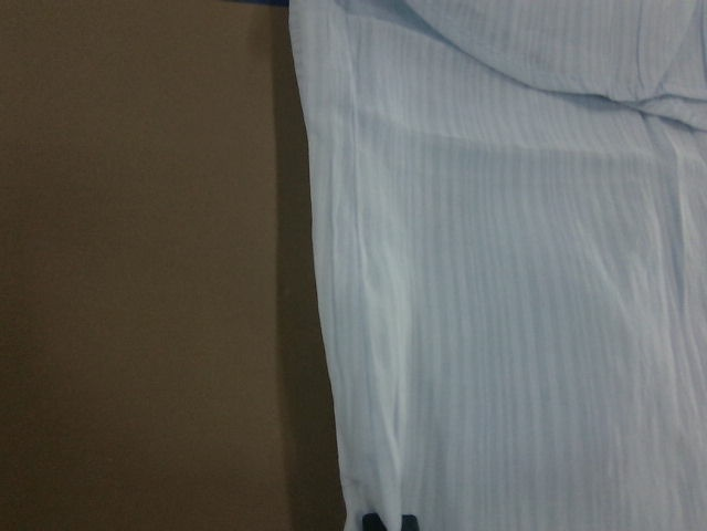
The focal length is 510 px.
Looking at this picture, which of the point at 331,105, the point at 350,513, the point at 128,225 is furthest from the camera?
the point at 331,105

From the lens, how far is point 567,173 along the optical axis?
22.2 cm

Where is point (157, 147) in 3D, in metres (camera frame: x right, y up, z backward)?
(-0.076, 0.046, -0.197)

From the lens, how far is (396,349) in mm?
184

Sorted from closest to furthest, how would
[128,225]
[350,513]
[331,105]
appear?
[350,513] < [128,225] < [331,105]

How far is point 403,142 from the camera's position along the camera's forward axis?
0.213 metres

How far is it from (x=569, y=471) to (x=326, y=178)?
0.455 ft

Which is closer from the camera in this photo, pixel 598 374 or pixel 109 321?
pixel 109 321

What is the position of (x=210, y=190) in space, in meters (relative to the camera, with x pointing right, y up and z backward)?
(-0.055, 0.029, -0.195)

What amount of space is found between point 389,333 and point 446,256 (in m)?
0.041

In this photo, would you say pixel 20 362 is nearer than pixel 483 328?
Yes

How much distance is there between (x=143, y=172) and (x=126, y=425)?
91 mm

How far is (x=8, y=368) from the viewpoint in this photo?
0.540 feet

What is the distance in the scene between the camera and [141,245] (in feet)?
0.605

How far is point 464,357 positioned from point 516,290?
0.035m

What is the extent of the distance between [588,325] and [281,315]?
0.390 ft

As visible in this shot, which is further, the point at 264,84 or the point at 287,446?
the point at 264,84

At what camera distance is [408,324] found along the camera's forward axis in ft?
0.620

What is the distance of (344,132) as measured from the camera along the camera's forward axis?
0.679 feet

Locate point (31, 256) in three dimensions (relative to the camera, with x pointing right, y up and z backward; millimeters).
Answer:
(-111, 4, -177)

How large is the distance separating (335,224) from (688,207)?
158 millimetres

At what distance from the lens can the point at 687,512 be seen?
18.4 cm

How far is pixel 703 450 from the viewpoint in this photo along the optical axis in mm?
192
